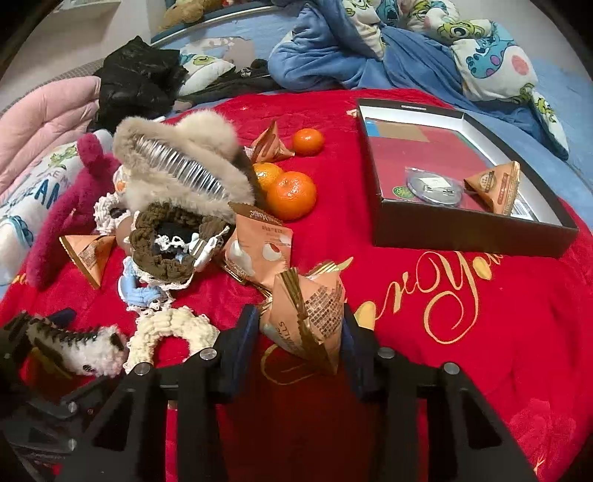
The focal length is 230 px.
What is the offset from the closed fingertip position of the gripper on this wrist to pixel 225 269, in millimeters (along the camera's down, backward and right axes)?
(-25, -14, -47)

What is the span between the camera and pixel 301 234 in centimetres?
16.3

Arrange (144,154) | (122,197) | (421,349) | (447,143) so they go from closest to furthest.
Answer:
(421,349) < (144,154) < (122,197) < (447,143)

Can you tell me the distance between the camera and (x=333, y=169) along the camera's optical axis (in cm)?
22.4

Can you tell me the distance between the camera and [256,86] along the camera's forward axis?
2.374 feet

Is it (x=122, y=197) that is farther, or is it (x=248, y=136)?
(x=248, y=136)

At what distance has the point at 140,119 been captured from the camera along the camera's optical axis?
113 millimetres

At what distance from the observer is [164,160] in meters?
0.129

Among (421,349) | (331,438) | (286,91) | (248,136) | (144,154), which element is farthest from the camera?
(286,91)

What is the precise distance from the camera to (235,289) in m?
0.138

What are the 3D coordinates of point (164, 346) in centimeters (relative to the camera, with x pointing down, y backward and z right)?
(5.5, -10.9, -7.6)

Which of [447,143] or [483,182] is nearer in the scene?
[483,182]

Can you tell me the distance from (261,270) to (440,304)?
10.5 cm

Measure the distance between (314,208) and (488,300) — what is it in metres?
0.145

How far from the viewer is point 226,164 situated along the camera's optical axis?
0.454 ft

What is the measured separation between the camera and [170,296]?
130 millimetres

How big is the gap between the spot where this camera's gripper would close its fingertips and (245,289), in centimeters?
3.5

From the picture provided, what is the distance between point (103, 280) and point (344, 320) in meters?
0.202

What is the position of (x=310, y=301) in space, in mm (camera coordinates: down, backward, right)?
(21, -95, 6)

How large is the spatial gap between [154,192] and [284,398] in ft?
0.481

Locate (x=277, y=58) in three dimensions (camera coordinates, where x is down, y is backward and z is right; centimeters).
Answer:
(-67.0, -58.1, -6.4)

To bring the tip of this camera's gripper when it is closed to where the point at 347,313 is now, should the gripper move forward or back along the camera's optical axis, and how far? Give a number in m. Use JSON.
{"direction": "back", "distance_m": 0.024}

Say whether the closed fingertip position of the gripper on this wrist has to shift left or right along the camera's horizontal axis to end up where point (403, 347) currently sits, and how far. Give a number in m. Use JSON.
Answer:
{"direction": "right", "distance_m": 0.053}

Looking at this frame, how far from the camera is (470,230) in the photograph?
0.115 metres

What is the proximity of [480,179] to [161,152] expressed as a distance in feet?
0.841

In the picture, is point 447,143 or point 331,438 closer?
point 331,438

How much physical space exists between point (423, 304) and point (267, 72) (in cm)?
107.3
